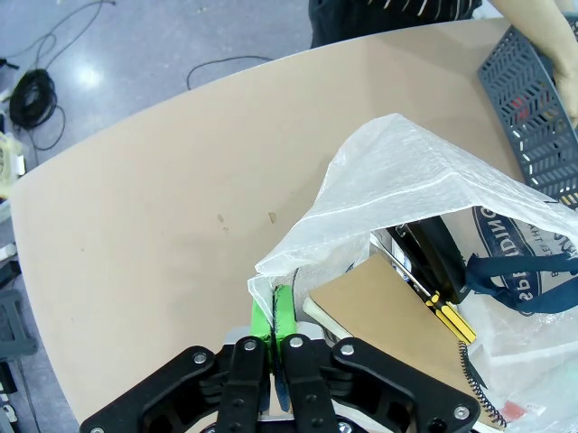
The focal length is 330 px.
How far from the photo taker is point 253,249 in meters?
0.362

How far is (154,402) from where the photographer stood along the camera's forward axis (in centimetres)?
8.1

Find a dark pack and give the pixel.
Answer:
[433,261]

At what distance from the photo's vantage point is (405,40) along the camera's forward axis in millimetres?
387

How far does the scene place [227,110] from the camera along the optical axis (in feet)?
1.232

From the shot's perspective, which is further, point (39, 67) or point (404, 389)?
point (39, 67)

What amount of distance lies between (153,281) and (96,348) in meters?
0.128

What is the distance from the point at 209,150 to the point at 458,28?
0.417 meters

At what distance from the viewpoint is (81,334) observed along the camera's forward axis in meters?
0.349

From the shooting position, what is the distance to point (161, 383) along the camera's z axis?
88 mm

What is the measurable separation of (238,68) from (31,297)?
133.3 cm

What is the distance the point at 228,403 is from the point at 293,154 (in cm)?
32.4

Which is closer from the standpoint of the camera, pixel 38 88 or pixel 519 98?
pixel 519 98

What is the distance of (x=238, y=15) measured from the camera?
1396mm

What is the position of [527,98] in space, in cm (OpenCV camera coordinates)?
(26.7, -15.4, 28.5)

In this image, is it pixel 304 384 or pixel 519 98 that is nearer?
pixel 304 384

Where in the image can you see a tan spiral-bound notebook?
(388, 316)

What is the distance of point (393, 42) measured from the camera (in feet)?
1.269

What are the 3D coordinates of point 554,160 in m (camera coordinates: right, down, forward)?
(0.292, -0.081, 0.279)
